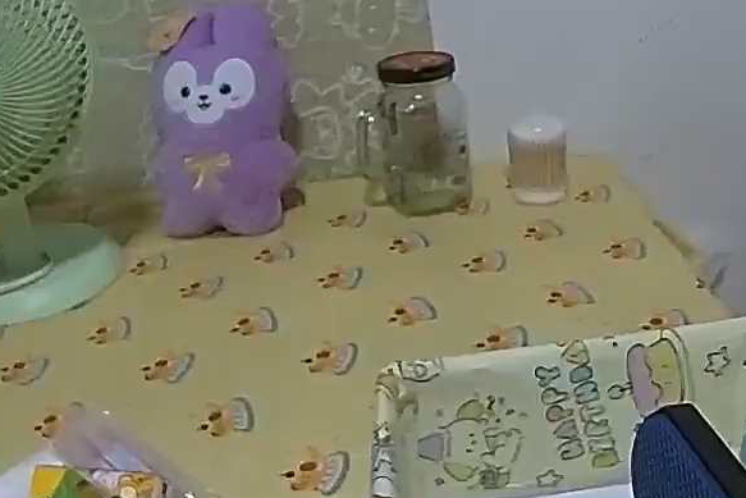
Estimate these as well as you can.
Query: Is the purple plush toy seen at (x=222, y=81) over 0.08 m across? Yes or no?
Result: yes
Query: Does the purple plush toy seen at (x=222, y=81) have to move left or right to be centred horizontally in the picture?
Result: right
